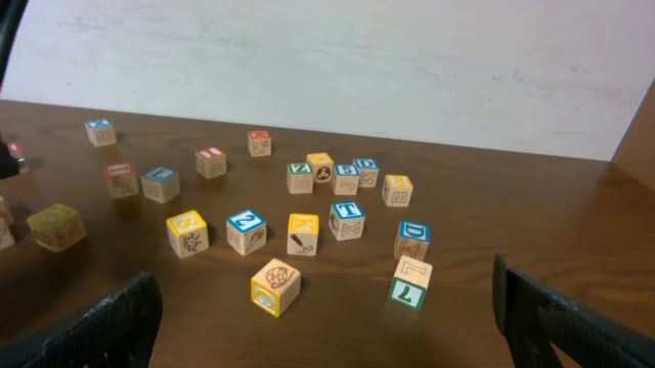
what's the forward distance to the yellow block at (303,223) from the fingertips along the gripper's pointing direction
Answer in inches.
8.5 inches
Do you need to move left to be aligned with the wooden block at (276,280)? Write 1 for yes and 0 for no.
1
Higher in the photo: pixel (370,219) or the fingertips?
pixel (370,219)
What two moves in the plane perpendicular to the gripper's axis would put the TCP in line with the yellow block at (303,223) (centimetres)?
2.3 centimetres to the left; 10.6 centimetres down
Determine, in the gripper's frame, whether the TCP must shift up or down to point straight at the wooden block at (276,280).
down
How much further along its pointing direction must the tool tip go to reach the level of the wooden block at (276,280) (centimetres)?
14.1 centimetres
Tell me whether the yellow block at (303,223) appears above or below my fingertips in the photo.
above
